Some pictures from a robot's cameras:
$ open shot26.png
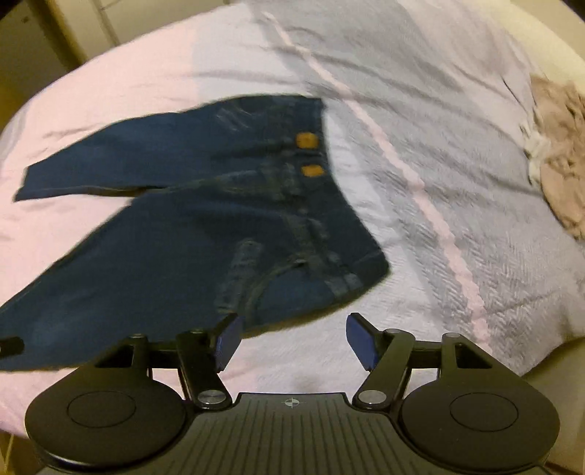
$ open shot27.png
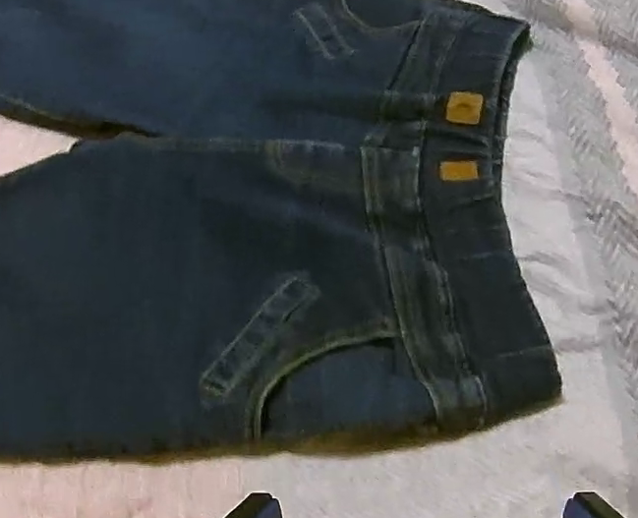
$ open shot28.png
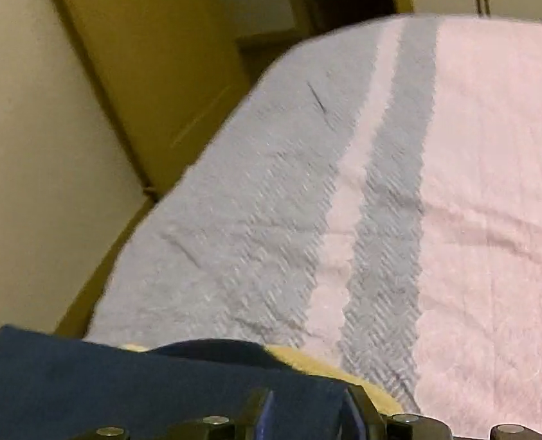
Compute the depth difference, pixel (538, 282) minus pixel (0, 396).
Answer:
~0.163 m
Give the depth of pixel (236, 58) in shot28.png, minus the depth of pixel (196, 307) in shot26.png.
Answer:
1.612 m
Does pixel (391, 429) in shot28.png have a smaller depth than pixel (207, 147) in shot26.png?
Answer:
yes
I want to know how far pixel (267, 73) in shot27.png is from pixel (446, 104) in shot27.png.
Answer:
~0.146 m
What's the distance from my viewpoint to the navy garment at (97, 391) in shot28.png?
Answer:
~0.211 m
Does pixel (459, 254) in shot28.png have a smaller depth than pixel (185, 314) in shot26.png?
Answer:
no
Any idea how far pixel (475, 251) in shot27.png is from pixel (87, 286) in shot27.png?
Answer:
~0.252 m
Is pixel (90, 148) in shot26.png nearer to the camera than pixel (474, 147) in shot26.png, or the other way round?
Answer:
pixel (474, 147) in shot26.png
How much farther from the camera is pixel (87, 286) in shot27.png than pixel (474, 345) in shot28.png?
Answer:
0.115 m
